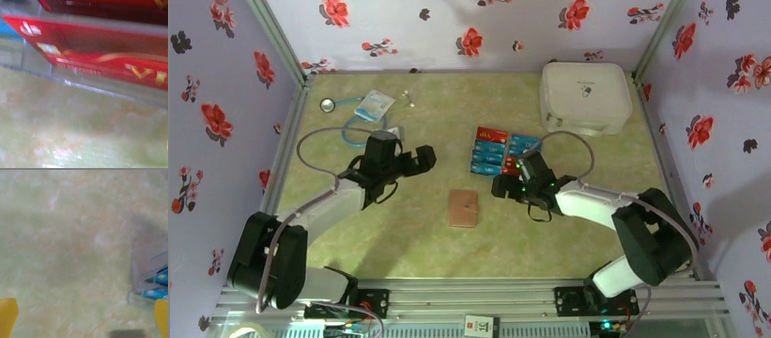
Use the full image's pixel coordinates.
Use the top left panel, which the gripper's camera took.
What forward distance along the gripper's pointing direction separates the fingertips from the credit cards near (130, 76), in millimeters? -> approx. 17 millimeters
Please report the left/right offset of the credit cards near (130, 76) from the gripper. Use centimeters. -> 2.5 centimeters to the right
